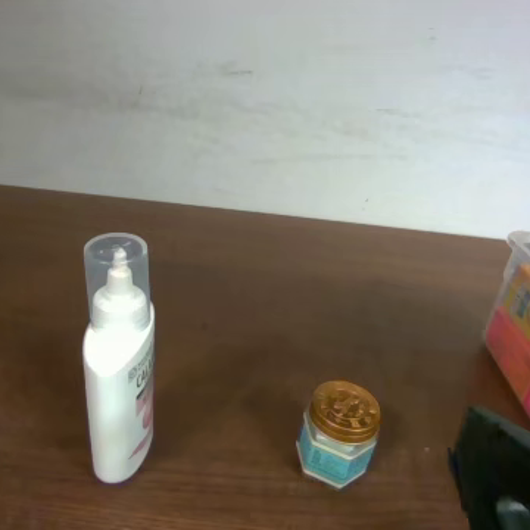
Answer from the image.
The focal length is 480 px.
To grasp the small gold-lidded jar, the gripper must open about 40 mm.
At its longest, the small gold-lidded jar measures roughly 60 mm.
